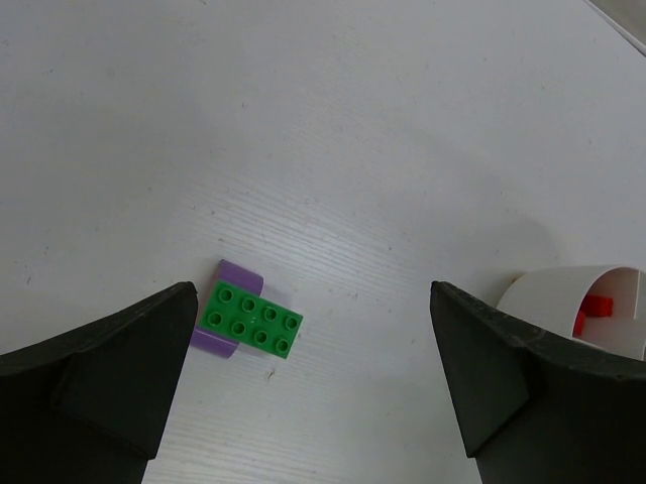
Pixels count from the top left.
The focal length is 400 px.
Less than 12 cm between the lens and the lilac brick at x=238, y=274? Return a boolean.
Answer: false
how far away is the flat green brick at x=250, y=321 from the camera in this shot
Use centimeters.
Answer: 25.5 cm
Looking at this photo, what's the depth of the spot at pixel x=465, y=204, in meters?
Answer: 0.375 m
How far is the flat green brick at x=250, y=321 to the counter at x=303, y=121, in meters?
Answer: 0.161 m
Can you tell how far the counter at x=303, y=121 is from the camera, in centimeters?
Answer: 31.2 cm
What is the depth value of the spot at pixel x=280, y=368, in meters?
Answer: 0.291 m
